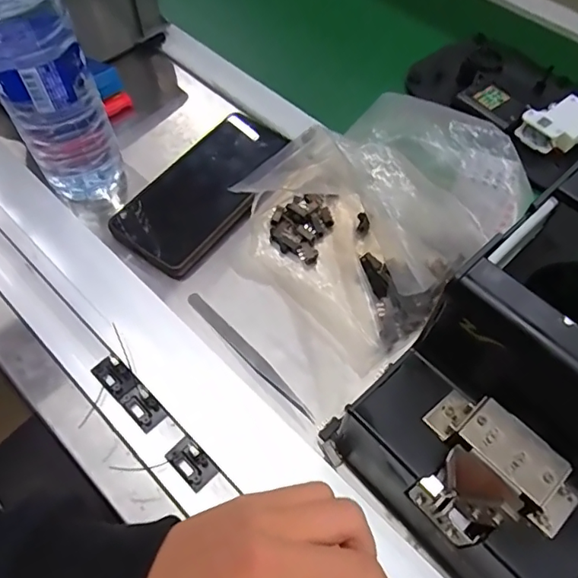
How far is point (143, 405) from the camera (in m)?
0.314
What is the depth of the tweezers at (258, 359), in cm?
36.9
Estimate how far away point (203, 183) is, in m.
0.428
